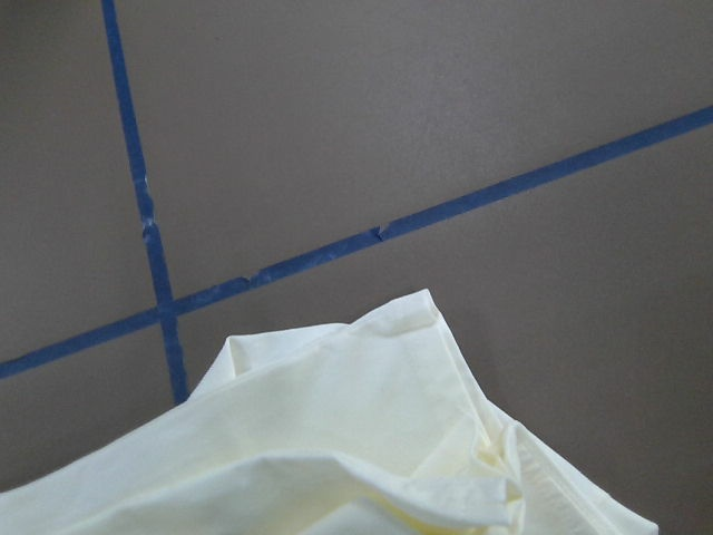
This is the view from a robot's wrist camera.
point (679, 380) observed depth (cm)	24.3
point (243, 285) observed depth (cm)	29.4
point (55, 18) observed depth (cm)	39.9
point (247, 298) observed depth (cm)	29.1
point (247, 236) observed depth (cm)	30.5
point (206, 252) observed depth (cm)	30.5
